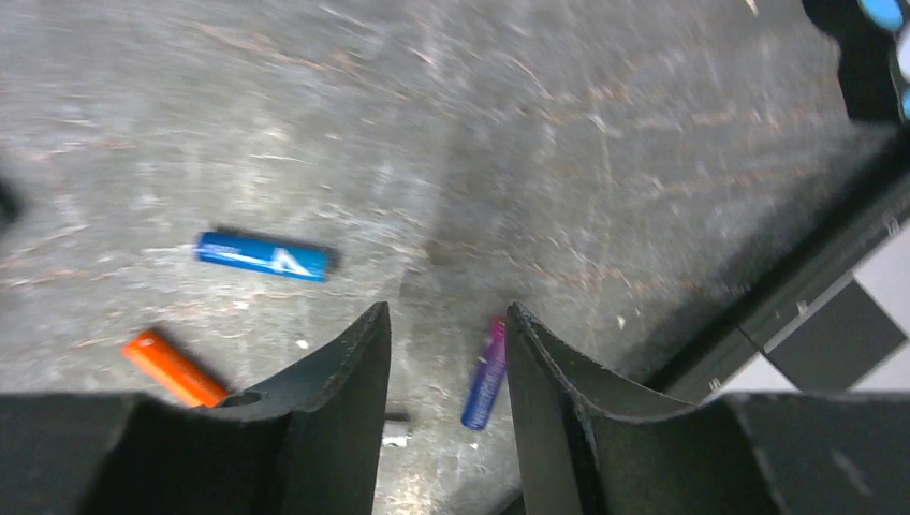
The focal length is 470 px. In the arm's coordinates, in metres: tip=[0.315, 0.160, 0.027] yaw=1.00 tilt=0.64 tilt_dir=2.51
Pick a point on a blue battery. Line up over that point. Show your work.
Blue battery: at (225, 249)
Where the gripper would land: (446, 293)
Error right in the picture ≈ -0.073 m
Error up in the picture ≈ 0.019 m
Picture right, in the arm's axes = (cos(yaw), sin(yaw)) = (cos(1.00), sin(1.00)) = (0.540, 0.841)
Picture up, in the arm's axes = (-sin(yaw), cos(yaw)) = (-0.841, 0.540)
Move = error right * picture right + error up * picture up = -0.073 * (0.540, 0.841) + 0.019 * (-0.841, 0.540) = (-0.055, -0.051) m
Goal = tip + move = (0.315, 0.160) + (-0.055, -0.051) = (0.260, 0.109) m
Distance to move = sqrt((-0.055)^2 + (-0.051)^2) = 0.075 m
Lined up before the move (within 0.02 m)? 0.075 >= 0.02, so no
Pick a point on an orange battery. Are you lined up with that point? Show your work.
Orange battery: at (149, 353)
Where the gripper would land: (446, 293)
Error right in the picture ≈ -0.104 m
Error up in the picture ≈ -0.018 m
Picture right, in the arm's axes = (cos(yaw), sin(yaw)) = (cos(1.00), sin(1.00)) = (0.540, 0.841)
Picture up, in the arm's axes = (-sin(yaw), cos(yaw)) = (-0.841, 0.540)
Move = error right * picture right + error up * picture up = -0.104 * (0.540, 0.841) + (-0.018) * (-0.841, 0.540) = (-0.041, -0.097) m
Goal = tip + move = (0.315, 0.160) + (-0.041, -0.097) = (0.274, 0.063) m
Distance to move = sqrt((-0.041)^2 + (-0.097)^2) = 0.105 m
Lined up (within 0.02 m)? 0.105 >= 0.02, so no
